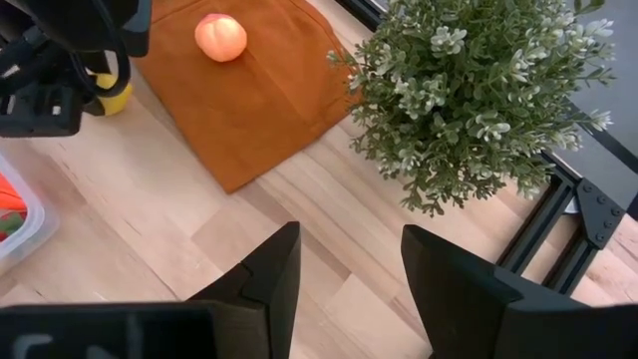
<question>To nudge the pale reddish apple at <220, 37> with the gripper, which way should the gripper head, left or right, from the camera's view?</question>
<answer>left</answer>
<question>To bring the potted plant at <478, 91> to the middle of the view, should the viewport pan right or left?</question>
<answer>right</answer>
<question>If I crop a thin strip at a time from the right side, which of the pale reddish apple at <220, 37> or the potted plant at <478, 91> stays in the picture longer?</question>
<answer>the pale reddish apple</answer>
